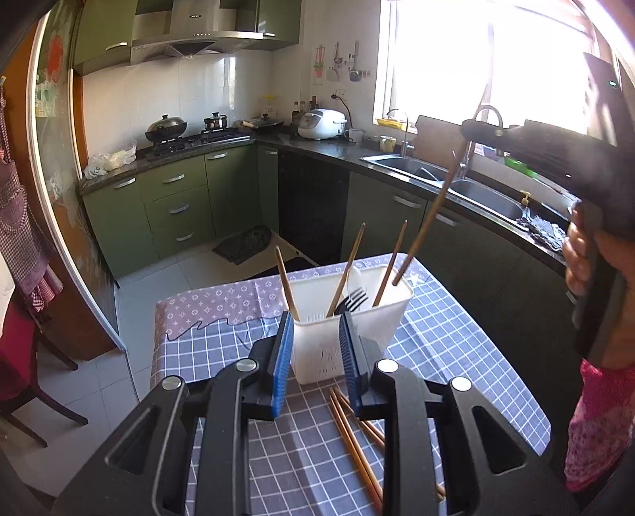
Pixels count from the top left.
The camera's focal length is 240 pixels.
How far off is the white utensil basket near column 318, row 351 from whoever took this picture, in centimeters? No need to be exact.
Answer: Somewhere near 27 centimeters.
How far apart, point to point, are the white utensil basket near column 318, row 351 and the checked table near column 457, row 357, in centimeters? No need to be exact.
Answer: About 27 centimeters apart.
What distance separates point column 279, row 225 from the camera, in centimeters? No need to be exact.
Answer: Close to 180 centimeters.
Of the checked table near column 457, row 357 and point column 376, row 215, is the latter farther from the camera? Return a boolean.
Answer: True
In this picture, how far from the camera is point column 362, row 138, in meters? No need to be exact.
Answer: That's 1.52 meters.
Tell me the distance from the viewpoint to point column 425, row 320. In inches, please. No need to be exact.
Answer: Looks like 17 inches.
